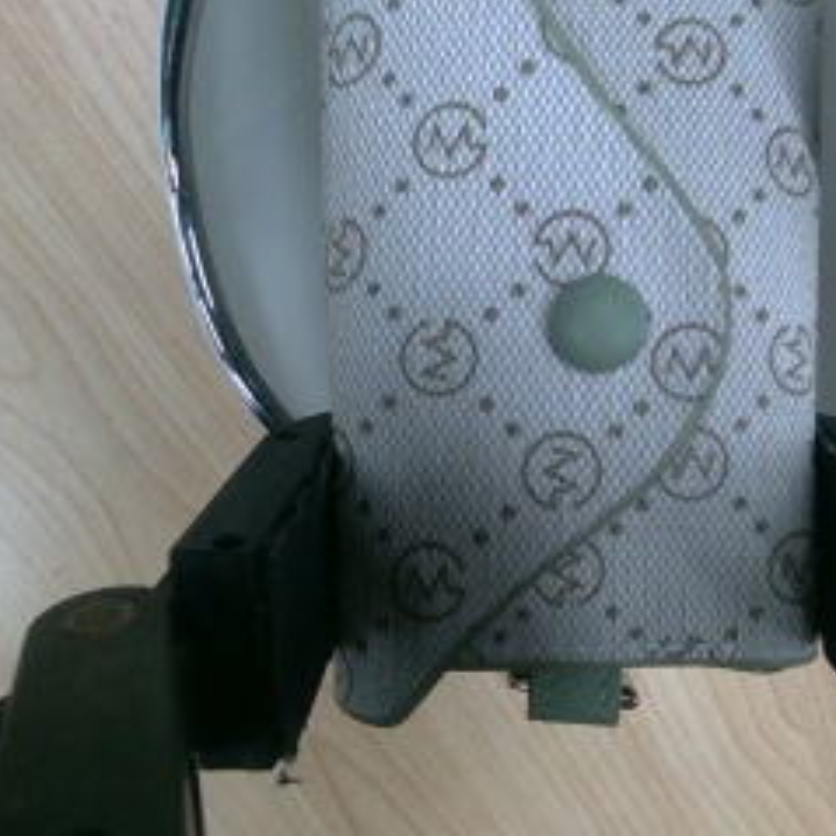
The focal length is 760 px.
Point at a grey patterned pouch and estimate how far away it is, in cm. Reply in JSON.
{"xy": [571, 348], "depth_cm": 7.3}
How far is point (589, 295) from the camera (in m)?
0.07
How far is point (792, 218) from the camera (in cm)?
7.6
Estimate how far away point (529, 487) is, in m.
0.07
